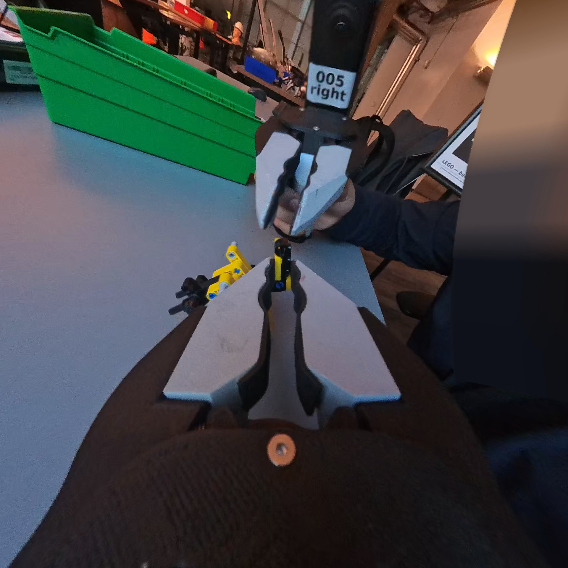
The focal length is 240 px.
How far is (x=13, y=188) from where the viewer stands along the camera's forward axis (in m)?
0.215

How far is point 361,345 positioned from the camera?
7.9 centimetres

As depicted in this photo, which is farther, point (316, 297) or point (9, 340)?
point (9, 340)

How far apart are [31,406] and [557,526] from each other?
1.318ft

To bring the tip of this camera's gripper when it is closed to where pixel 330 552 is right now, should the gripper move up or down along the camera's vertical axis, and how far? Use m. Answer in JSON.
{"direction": "down", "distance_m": 0.058}

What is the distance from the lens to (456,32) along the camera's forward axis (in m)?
4.148

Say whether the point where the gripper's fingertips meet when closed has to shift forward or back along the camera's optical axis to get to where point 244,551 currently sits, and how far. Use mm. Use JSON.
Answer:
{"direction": "back", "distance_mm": 114}

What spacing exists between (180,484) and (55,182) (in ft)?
1.050

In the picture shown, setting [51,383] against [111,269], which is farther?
[111,269]

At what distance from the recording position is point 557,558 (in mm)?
203

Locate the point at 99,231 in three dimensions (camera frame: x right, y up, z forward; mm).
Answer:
(-172, 49, 222)

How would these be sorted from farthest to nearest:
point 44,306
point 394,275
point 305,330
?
point 394,275 > point 44,306 > point 305,330

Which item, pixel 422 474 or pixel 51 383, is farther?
pixel 51 383

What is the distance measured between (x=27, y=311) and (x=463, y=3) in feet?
22.283

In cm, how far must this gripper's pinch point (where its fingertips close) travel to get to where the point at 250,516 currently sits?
12.4

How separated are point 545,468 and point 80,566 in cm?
34.6

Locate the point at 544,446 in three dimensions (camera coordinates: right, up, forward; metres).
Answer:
(0.239, -0.150, 0.219)

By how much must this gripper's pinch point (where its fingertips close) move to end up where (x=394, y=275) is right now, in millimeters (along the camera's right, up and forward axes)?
(1033, 64, 2081)

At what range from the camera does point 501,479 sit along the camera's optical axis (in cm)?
24.0

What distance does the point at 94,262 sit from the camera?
19.7 centimetres

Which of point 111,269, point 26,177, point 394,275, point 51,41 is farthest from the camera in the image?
point 394,275

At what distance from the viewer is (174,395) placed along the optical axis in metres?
0.064

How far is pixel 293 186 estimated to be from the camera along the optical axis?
231 millimetres

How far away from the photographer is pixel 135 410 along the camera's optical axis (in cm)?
6.0

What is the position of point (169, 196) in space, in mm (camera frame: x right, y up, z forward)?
(-146, 111, 304)

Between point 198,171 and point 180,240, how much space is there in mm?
188

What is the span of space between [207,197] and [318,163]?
220 millimetres
